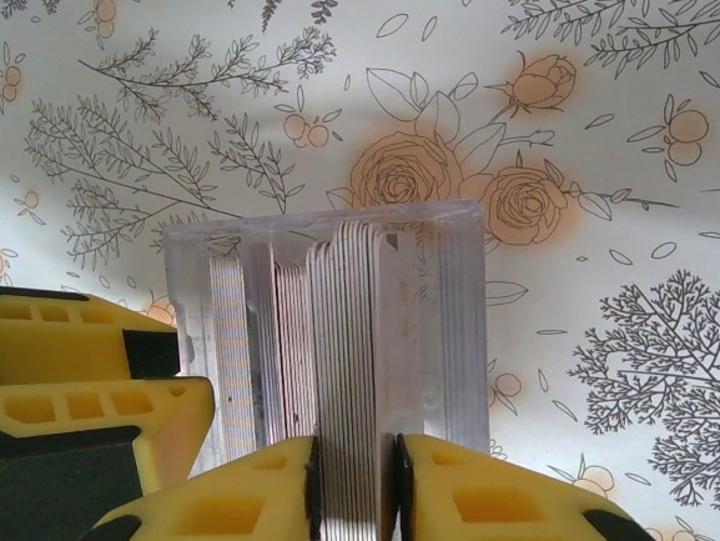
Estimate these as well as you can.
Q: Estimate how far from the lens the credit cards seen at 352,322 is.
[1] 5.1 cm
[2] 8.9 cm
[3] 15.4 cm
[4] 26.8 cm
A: 2
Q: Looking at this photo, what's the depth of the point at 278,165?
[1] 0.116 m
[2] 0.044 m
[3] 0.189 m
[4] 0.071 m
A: 3
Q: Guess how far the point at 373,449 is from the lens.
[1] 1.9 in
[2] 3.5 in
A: 2
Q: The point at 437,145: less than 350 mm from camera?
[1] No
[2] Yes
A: 2
